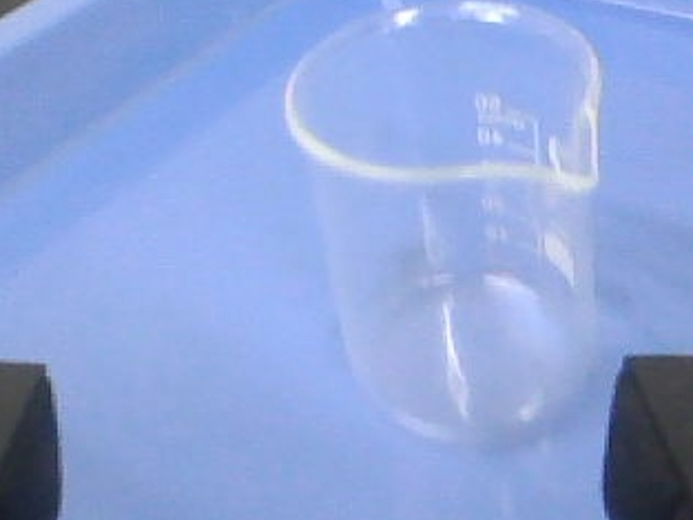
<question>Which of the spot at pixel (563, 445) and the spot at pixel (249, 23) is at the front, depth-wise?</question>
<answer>the spot at pixel (563, 445)</answer>
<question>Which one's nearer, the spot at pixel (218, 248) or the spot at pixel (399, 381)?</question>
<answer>the spot at pixel (399, 381)</answer>
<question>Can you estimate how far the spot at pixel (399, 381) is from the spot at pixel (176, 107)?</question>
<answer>11.8 cm</answer>
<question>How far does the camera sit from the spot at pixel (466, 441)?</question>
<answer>19.1 cm</answer>
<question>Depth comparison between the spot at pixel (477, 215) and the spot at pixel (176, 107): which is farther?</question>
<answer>the spot at pixel (176, 107)</answer>
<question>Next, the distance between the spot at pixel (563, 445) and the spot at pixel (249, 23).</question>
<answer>16.9 cm</answer>
